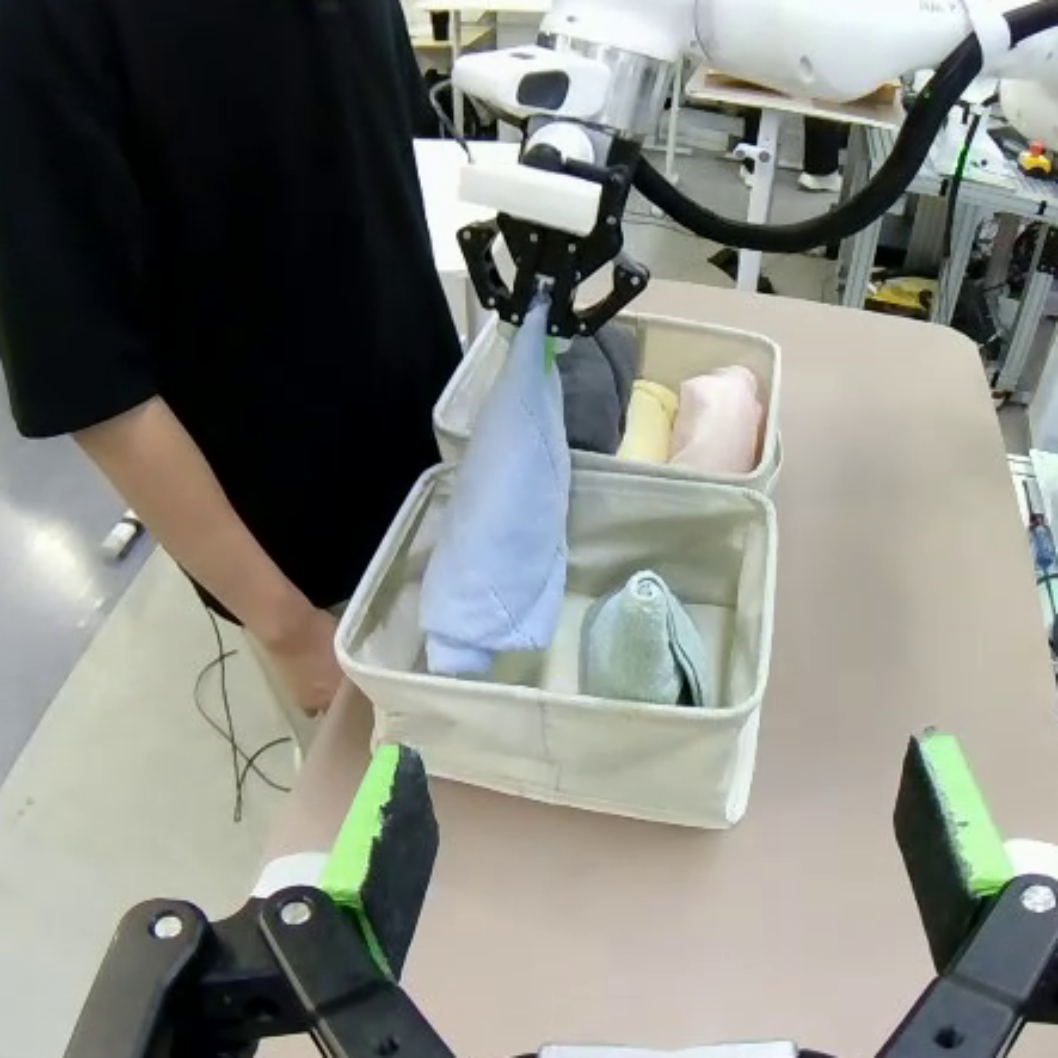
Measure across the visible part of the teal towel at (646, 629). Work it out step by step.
True size: about 8.0 cm
Edge pixels: (642, 700), (650, 571)
Apparent size = sqrt((650 - 642)^2 + (700 - 571)^2) = 129 px
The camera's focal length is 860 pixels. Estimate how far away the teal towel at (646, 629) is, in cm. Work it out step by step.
Depth = focal length * true size / apparent size = 860 * 8.0 / 129 = 53.3 cm
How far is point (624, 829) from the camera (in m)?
0.59
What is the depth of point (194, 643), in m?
1.74
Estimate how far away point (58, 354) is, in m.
0.45
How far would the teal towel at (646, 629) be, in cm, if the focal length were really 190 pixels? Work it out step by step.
Depth = focal length * true size / apparent size = 190 * 8.0 / 129 = 11.8 cm
